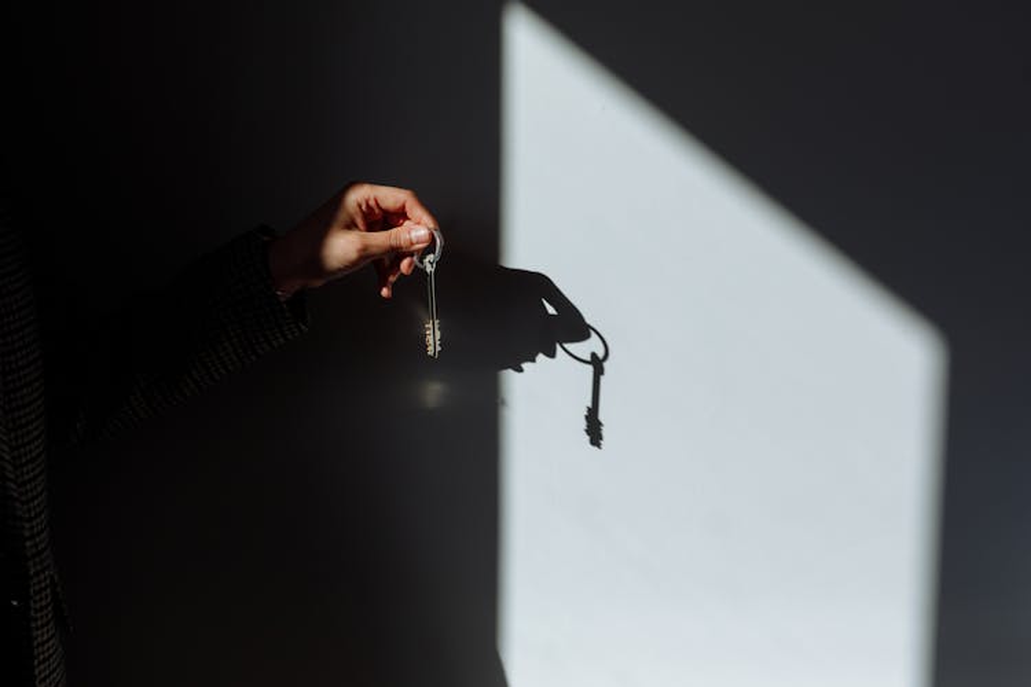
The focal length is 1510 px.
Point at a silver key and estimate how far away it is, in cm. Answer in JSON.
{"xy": [432, 294], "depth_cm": 132.7}
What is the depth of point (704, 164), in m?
1.362
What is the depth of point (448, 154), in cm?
135.9
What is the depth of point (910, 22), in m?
1.326
